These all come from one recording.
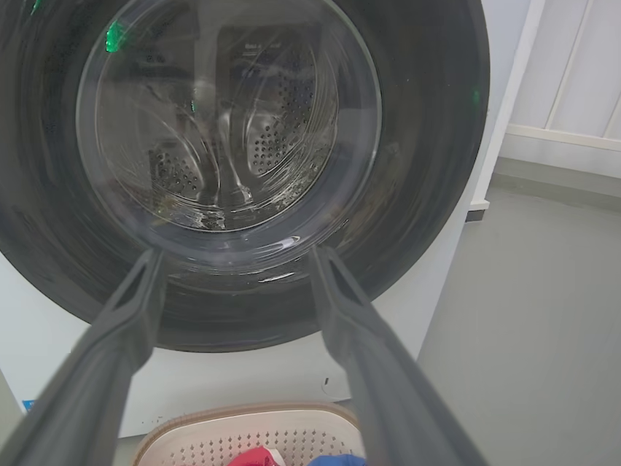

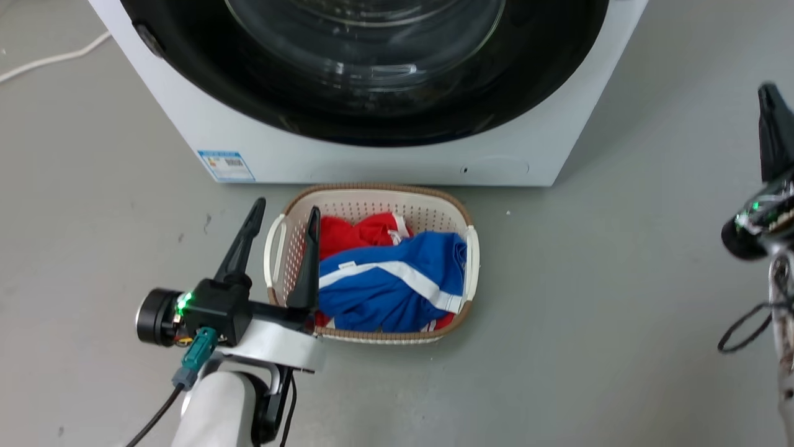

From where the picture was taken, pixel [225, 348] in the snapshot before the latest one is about 43 cm away.
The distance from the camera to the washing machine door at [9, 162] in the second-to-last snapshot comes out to 27 cm.
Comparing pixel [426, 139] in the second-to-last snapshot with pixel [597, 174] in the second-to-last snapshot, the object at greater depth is pixel [597, 174] in the second-to-last snapshot.
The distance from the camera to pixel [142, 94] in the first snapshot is 33 cm.
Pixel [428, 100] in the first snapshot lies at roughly 36 cm from the camera.
